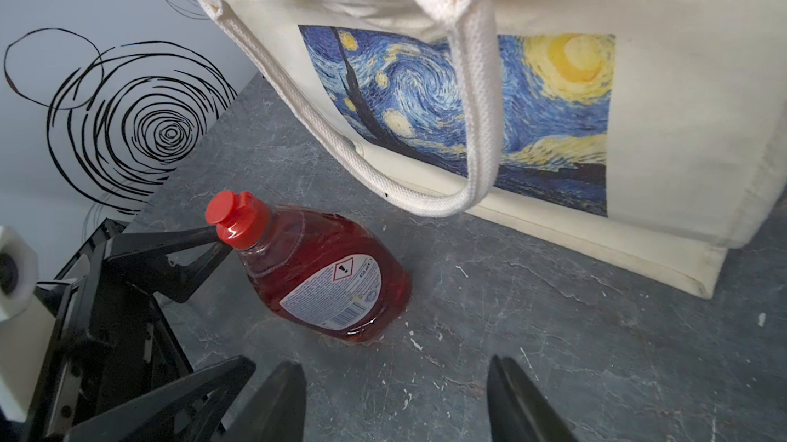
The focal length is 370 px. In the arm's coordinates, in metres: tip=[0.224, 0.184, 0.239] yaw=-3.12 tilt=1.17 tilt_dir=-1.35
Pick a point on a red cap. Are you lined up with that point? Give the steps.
Red cap: pixel (239, 214)
Going straight down, the gripper lands at: (530, 440)
Offset right in the image ≈ -0.113 m
Offset up in the image ≈ 0.089 m
Image right, in the arm's axes = (cos(yaw), sin(yaw)) = (cos(-3.12), sin(-3.12)) = (-1.000, -0.022)
Image up, in the arm's axes = (-sin(yaw), cos(yaw)) = (0.022, -1.000)
Move = offset right · image right + offset up · image up = -0.113 · (-1.000, -0.022) + 0.089 · (0.022, -1.000) = (0.115, -0.087) m
Goal = tip + move = (0.224, 0.184) + (0.115, -0.087) = (0.339, 0.097) m
Distance to move = √(0.115² + (-0.087)²) = 0.144 m
Lined up (within 0.02 m)? 0.144 ≥ 0.02, so no
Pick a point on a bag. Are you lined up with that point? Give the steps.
Bag: pixel (575, 75)
Going straight down, the gripper lands at: (530, 440)
Offset right in the image ≈ 0.075 m
Offset up in the image ≈ 0.124 m
Image right, in the arm's axes = (cos(yaw), sin(yaw)) = (cos(-3.12), sin(-3.12)) = (-1.000, -0.022)
Image up, in the arm's axes = (-sin(yaw), cos(yaw)) = (0.022, -1.000)
Move = offset right · image right + offset up · image up = 0.075 · (-1.000, -0.022) + 0.124 · (0.022, -1.000) = (-0.072, -0.126) m
Goal = tip + move = (0.224, 0.184) + (-0.072, -0.126) = (0.152, 0.058) m
Distance to move = √((-0.072)² + (-0.126)²) = 0.145 m
Lined up (within 0.02 m)? 0.145 ≥ 0.02, so no
